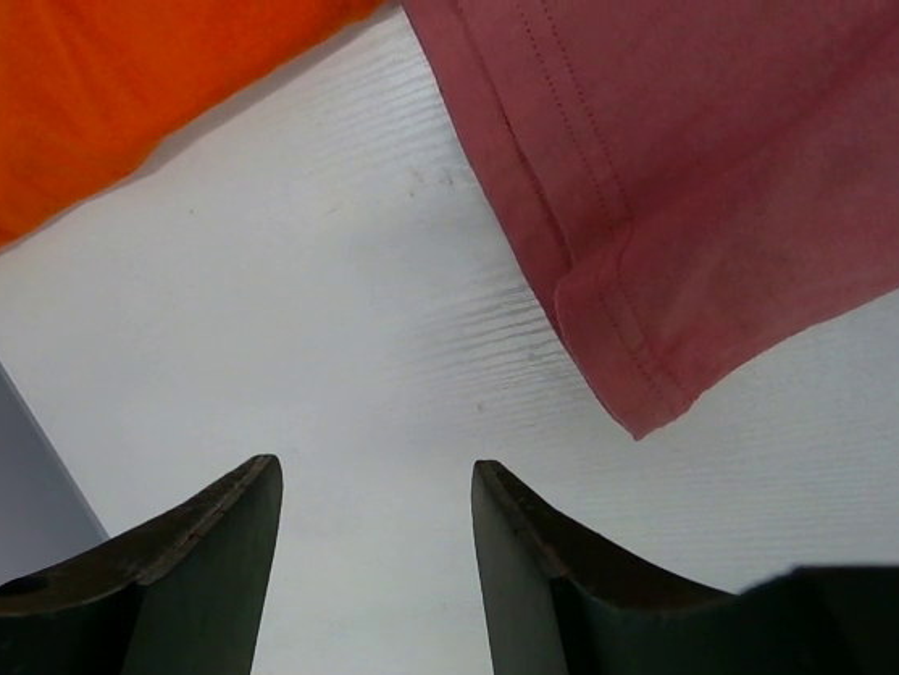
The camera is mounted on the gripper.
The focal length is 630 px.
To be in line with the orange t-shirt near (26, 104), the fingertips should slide 12 centimeters left.
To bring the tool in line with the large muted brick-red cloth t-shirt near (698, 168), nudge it right.
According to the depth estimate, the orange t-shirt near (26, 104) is 20 centimeters from the camera.
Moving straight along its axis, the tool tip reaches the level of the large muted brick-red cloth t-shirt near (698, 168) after 7 centimeters.
